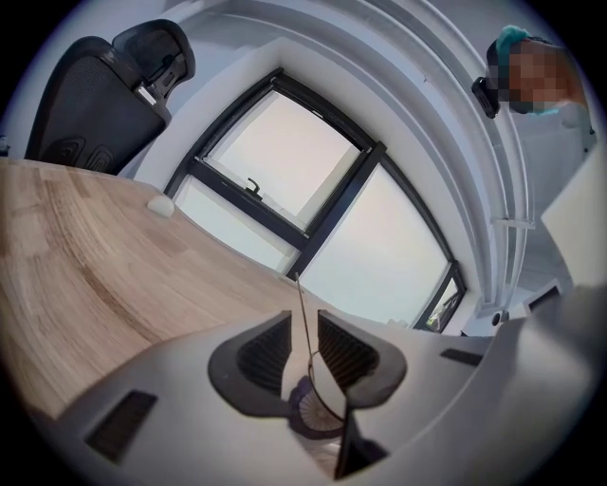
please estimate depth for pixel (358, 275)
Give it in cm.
100.9 cm from the camera.
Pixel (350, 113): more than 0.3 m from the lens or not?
Yes
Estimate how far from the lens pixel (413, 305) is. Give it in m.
1.231 m or so.
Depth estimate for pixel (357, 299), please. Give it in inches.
The camera is 41.0 in from pixel (357, 299).
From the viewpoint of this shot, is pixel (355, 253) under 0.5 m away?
No
